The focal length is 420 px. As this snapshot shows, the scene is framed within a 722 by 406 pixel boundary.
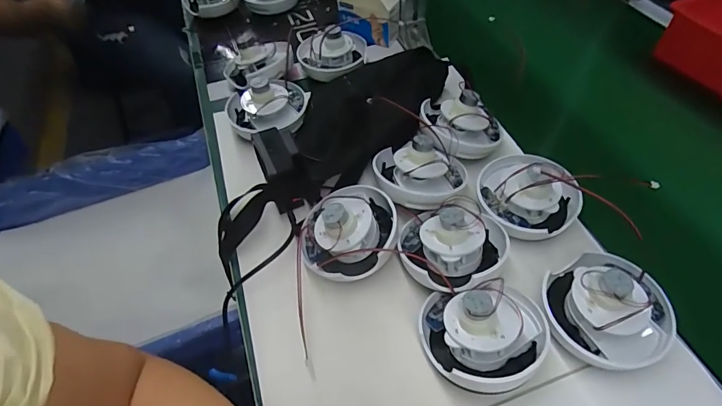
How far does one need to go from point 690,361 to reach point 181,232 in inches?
37.47

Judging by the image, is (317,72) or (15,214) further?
(15,214)

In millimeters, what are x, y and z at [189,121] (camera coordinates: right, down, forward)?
(-547, -261, 1344)

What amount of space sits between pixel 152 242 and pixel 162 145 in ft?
1.009

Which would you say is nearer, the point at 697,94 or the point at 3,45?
the point at 697,94

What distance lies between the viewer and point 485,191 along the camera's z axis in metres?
0.468

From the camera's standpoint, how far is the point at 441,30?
703 millimetres

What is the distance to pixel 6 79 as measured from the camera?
1313mm

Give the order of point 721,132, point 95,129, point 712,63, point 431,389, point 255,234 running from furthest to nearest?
1. point 95,129
2. point 721,132
3. point 712,63
4. point 255,234
5. point 431,389

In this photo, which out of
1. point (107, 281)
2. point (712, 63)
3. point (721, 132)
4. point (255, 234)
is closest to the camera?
point (255, 234)

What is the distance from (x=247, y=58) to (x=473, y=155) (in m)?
0.347

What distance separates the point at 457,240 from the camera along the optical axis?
0.405 meters

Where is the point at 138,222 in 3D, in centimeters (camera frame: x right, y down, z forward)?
(-50.6, 4.3, 97.0)

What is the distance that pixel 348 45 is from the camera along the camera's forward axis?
62.1cm

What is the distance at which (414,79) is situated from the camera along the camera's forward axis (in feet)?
1.857

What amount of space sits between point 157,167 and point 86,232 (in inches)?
12.12

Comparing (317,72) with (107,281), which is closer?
(317,72)

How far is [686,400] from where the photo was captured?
36.4cm

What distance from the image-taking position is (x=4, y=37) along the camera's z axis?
3.918 feet

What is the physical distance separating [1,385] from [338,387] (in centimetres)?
27.9

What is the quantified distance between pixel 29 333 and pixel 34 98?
57.80 inches

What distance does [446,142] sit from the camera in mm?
488

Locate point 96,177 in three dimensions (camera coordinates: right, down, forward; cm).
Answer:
(-47.6, -4.7, 76.7)
